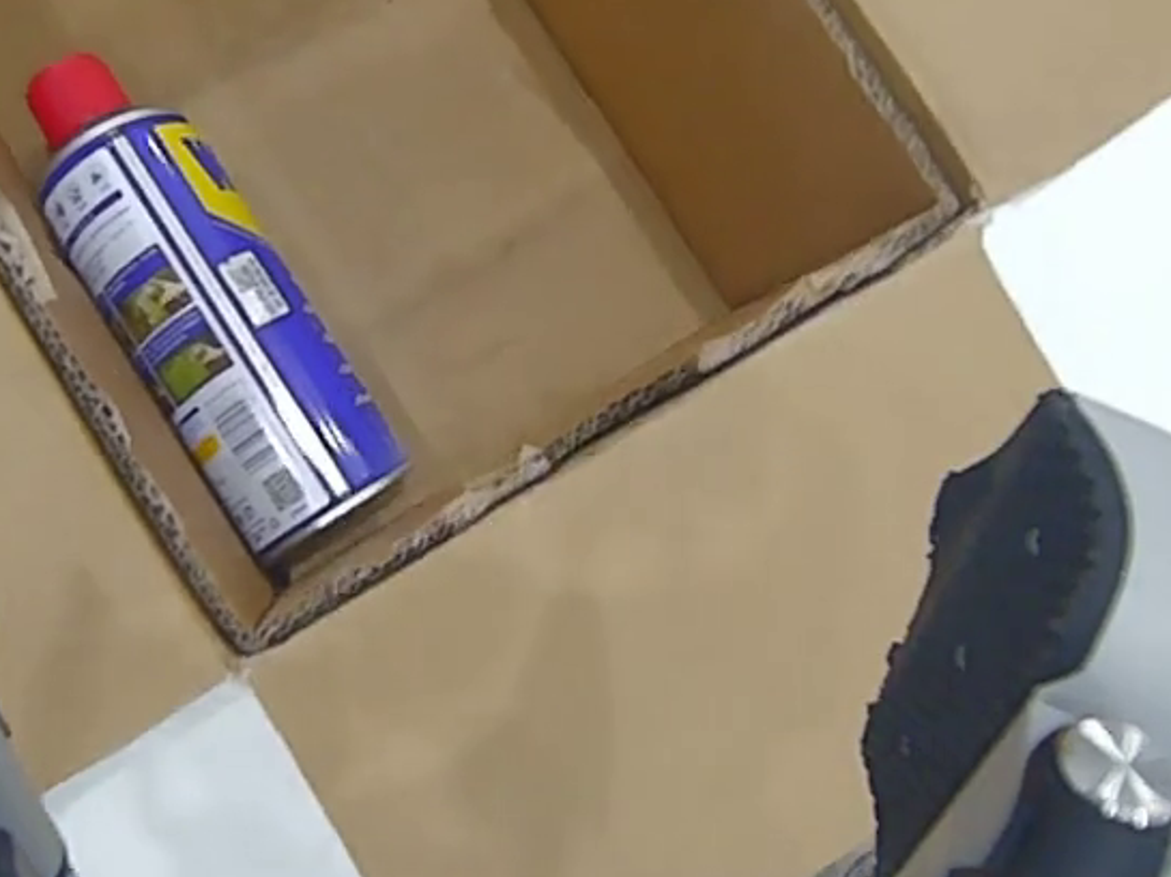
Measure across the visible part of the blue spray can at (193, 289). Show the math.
True span ≈ 19.5 cm
Edge pixels: (51, 65), (341, 520)
Span in pixels = √((341 - 51)² + (520 - 65)²) = 540 px
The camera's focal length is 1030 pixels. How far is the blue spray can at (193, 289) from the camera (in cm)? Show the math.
Distance = focal length × true span / span in pixels = 1030 × 19.5 / 540 = 37.2 cm
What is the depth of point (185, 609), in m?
0.245
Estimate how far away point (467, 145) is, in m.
0.431
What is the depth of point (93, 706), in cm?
23.6
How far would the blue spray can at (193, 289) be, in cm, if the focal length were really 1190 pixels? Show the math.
Distance = focal length × true span / span in pixels = 1190 × 19.5 / 540 = 43.0 cm
